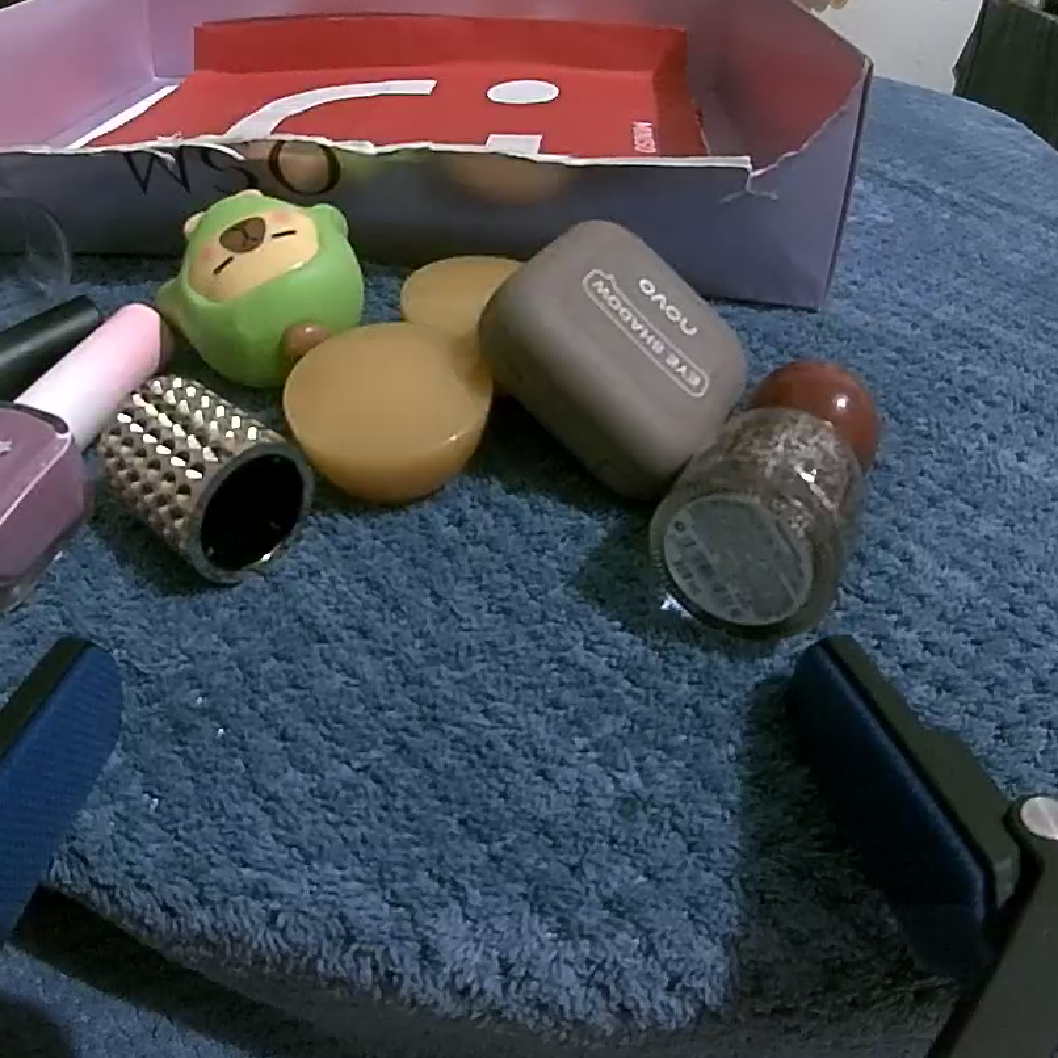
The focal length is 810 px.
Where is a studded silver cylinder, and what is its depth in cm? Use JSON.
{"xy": [208, 477], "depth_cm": 11.6}
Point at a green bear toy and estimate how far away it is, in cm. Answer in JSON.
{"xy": [267, 281], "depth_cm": 15.6}
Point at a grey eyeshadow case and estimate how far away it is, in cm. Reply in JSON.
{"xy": [595, 334], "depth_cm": 13.8}
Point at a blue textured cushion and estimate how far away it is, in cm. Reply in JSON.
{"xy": [427, 784], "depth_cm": 10.1}
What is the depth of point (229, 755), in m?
0.103
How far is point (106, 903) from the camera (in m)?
0.084
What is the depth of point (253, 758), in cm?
10.3
